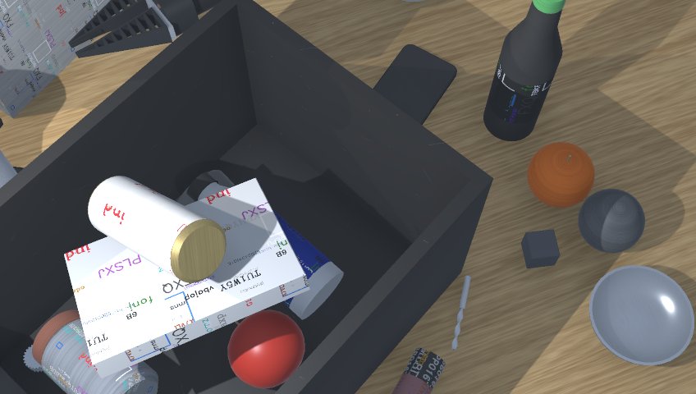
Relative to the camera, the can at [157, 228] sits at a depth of 68.8 cm.
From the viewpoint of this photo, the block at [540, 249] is 91.0 cm away.
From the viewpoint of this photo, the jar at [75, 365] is 78.4 cm away.
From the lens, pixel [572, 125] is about 101.0 cm away.
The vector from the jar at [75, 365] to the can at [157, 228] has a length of 18.4 cm.
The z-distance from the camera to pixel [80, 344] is 79.3 cm.
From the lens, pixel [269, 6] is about 108.1 cm away.
